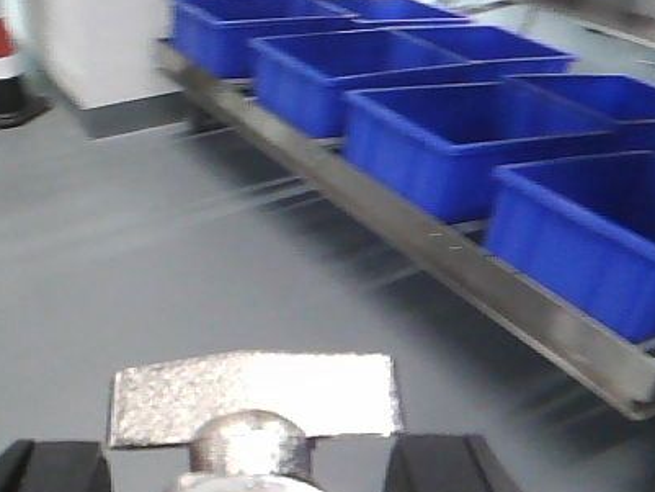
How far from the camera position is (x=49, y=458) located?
0.362 ft

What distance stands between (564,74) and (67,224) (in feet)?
4.25

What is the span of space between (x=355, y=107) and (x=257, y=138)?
379 mm

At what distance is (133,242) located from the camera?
207.1cm

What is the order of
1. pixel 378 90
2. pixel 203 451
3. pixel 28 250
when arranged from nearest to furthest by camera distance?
pixel 203 451
pixel 378 90
pixel 28 250

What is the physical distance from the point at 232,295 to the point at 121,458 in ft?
1.96

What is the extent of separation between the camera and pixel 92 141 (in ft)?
8.39

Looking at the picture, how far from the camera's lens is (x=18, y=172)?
2346mm

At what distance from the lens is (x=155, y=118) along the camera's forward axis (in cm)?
265.7

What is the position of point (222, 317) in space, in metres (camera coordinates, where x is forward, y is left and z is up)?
(1.831, 0.239, -0.166)

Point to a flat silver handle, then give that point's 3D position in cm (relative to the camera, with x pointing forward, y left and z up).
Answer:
(219, 394), at (17.5, 2.4, -3.3)

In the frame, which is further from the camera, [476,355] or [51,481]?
[476,355]

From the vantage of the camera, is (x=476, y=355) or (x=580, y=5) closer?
(x=580, y=5)

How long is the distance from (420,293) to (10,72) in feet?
5.17

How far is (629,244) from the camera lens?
4.248 ft

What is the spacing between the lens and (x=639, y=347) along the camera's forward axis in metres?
1.32

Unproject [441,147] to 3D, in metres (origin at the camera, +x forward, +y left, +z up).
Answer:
(1.567, -0.215, 0.186)

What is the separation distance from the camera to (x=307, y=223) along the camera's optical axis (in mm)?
2210
